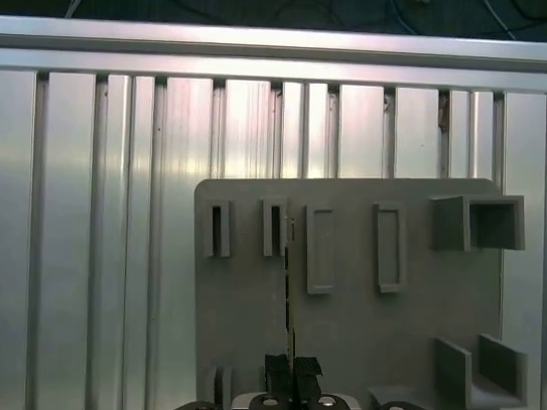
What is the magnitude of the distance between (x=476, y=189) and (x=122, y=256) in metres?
0.246

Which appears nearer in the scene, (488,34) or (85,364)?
(85,364)

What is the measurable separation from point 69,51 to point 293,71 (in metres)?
0.154

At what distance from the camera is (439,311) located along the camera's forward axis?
270 millimetres

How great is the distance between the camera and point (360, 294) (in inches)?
10.50

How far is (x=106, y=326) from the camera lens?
10.34 inches

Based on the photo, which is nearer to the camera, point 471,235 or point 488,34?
point 471,235

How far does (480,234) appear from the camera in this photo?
274 millimetres

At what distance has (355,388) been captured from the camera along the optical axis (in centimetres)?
26.4

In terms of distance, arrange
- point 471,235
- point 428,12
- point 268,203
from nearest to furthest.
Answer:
point 268,203 → point 471,235 → point 428,12

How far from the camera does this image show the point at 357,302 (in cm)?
26.6

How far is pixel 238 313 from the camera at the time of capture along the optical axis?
0.262 m

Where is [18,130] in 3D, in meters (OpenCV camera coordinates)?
(-0.173, -0.051, 0.266)

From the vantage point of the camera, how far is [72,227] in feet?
0.868

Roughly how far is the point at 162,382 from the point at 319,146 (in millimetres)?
193

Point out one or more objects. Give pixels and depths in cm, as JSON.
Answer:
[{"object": "ribbed table", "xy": [64, 222], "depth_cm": 26.4}, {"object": "ram", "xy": [290, 292], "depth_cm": 26.2}, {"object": "grey tray", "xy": [245, 323], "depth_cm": 26.2}]

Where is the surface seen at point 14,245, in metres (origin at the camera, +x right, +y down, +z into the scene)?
(-0.174, 0.027, 0.261)
